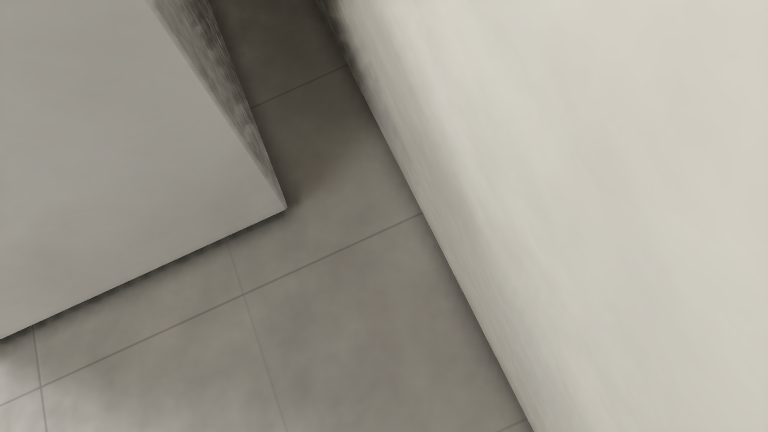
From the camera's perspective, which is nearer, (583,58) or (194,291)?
(583,58)

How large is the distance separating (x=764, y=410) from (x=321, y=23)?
158.6cm

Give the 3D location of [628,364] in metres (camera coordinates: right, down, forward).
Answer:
(0.144, 0.087, 0.406)

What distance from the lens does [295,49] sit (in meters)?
1.688

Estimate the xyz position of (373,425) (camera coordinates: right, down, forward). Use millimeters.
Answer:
(-19, 374, 1229)

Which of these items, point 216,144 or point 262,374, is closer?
point 216,144

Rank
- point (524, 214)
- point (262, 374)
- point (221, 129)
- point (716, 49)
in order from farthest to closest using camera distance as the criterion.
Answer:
1. point (262, 374)
2. point (221, 129)
3. point (524, 214)
4. point (716, 49)

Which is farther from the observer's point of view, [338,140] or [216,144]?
[338,140]

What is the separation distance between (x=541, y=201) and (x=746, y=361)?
19.7 cm

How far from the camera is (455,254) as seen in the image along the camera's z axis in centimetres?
113.0

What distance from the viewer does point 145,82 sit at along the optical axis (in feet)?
3.405

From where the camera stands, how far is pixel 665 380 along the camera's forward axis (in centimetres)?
35.1

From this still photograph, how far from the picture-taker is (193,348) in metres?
1.367

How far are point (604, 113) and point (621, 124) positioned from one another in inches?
0.51

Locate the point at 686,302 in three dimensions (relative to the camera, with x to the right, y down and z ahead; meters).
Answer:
(0.123, 0.035, 0.280)

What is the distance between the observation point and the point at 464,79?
493 millimetres

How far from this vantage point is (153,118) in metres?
1.102

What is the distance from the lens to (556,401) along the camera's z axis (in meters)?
0.757

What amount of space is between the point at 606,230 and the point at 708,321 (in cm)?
7.9

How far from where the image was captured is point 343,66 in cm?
163.3

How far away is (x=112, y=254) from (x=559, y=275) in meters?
1.088

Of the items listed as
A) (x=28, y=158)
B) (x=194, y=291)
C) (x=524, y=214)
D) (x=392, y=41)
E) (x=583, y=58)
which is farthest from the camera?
(x=194, y=291)

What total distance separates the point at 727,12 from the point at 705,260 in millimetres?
104
